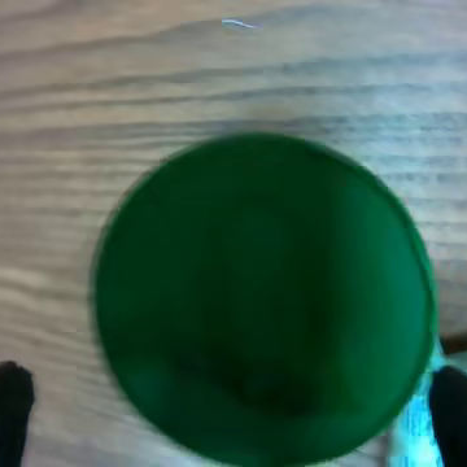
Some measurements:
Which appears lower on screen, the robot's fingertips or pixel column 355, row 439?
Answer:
pixel column 355, row 439
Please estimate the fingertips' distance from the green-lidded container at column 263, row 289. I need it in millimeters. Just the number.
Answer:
30
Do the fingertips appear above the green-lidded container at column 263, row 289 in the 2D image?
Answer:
no
